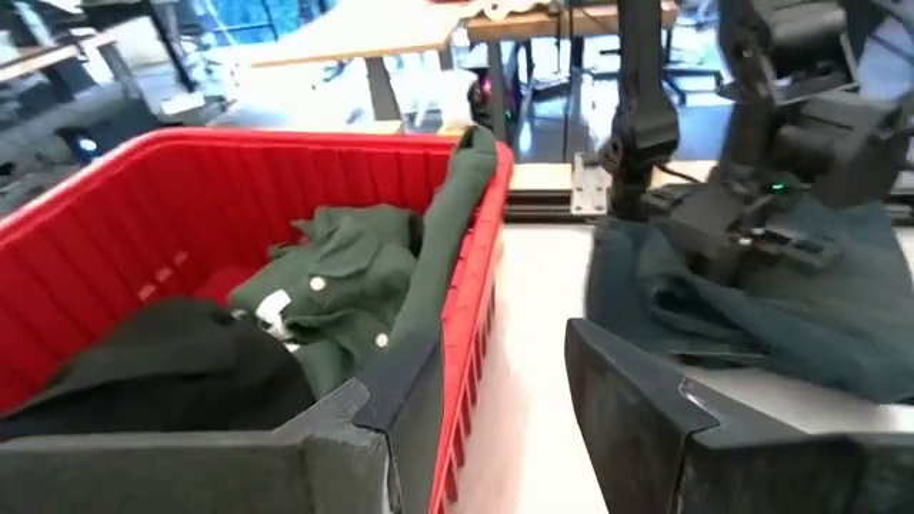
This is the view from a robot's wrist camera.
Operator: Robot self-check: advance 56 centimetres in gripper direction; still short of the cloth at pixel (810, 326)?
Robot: no
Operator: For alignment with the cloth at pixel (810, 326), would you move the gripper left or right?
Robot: right
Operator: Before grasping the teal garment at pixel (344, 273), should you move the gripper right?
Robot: no
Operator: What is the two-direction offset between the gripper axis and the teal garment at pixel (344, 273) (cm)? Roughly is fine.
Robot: 11 centimetres left, 9 centimetres down
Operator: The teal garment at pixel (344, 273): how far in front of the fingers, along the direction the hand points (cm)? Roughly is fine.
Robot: about 27 centimetres
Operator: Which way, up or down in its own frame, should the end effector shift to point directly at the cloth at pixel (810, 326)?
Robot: down
